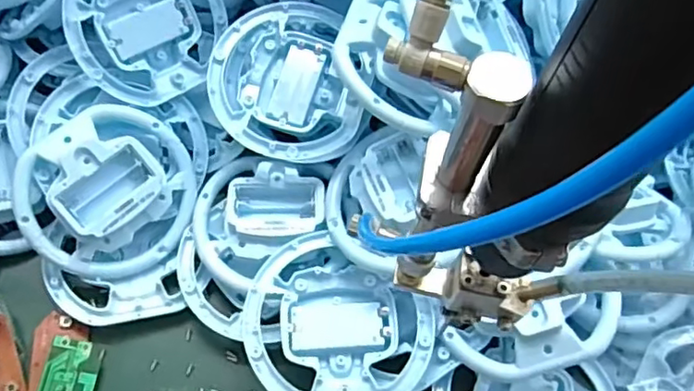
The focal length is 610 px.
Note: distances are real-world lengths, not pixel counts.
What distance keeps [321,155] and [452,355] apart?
0.139 metres

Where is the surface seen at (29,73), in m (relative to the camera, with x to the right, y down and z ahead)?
(-0.203, -0.078, 0.383)

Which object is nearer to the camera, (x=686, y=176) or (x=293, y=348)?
(x=293, y=348)

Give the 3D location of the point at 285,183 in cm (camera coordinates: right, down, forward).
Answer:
(-3.9, -0.8, 38.8)

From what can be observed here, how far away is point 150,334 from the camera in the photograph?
0.375 meters

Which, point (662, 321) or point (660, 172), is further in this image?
point (660, 172)

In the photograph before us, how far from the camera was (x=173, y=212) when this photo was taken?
0.390 m

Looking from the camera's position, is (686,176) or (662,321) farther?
(686,176)

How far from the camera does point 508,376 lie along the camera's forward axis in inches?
13.19

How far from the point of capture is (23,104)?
0.379 meters

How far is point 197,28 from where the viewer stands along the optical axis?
0.416 m

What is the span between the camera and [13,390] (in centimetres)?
34.7

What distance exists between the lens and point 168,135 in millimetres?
390

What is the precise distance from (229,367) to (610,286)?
229mm

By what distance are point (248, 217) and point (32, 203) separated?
13.0 centimetres

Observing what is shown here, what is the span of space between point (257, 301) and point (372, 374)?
76 mm

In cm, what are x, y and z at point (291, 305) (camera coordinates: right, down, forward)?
(-3.3, 6.3, 35.4)

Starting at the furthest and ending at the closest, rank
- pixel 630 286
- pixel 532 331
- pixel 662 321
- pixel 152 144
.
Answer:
pixel 152 144 → pixel 662 321 → pixel 532 331 → pixel 630 286

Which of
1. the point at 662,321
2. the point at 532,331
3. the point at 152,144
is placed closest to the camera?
the point at 532,331

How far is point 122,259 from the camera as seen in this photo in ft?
1.266

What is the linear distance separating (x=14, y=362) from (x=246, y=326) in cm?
14.2

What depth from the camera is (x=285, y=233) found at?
36.6cm

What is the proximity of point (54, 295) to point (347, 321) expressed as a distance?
0.176 m
